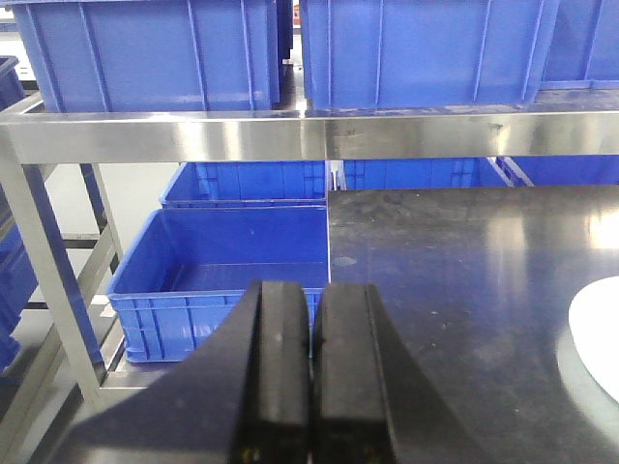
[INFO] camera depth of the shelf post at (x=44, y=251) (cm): 72.8
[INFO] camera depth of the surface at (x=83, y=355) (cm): 84.9
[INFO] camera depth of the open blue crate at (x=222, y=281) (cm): 117.8
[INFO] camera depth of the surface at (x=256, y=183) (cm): 150.7
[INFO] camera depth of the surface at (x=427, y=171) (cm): 131.6
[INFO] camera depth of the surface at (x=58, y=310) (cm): 79.1
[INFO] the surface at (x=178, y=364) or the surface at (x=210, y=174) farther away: surface at (x=210, y=174)
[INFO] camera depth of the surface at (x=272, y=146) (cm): 63.0
